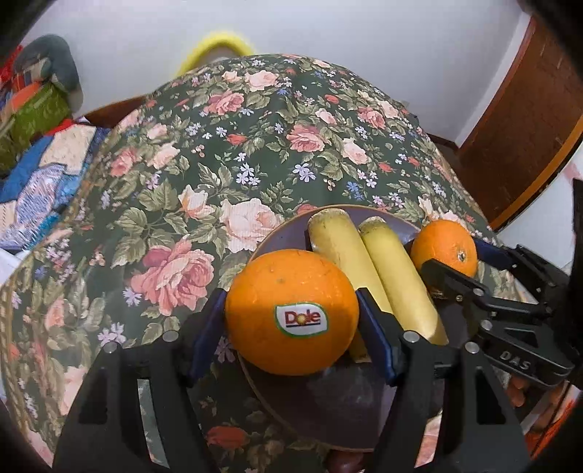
Tell me the distance from the viewpoint to the spot at pixel (468,155).
Approx. 1513 mm.

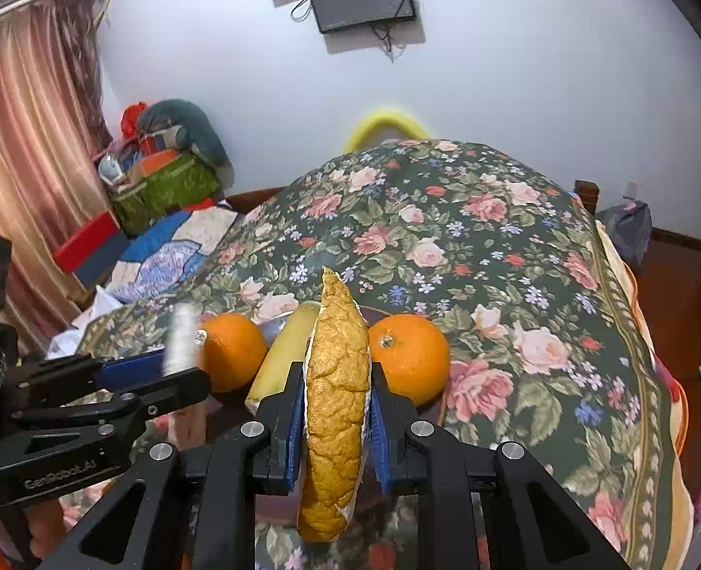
Tell me the distance from the viewpoint to the spot at pixel (125,137).
Approx. 1323 mm.

